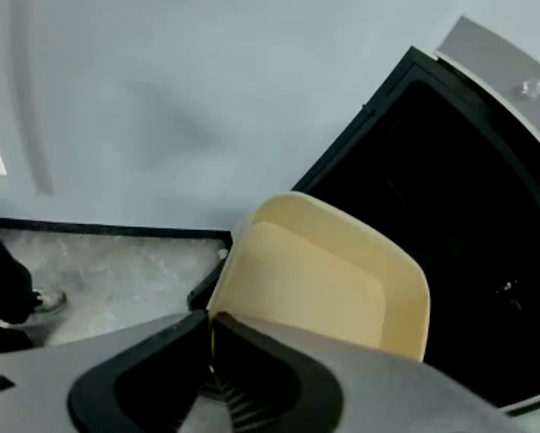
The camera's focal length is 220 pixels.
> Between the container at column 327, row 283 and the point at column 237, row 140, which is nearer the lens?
container at column 327, row 283
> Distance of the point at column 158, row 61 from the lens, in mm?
405
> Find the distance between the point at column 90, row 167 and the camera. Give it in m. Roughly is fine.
0.54
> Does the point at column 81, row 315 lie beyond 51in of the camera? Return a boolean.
false
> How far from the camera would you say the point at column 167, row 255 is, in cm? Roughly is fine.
96
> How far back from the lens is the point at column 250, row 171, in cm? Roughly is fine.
81
